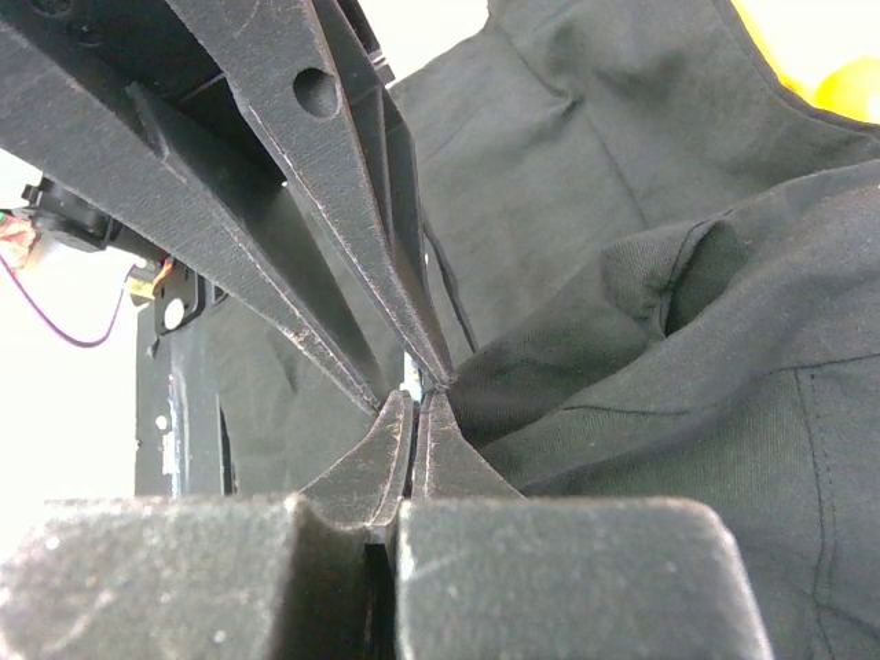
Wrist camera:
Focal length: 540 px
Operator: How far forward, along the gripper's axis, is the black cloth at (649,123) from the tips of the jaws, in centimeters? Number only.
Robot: 17.1
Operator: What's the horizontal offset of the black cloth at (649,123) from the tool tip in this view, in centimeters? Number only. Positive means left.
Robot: -11.0
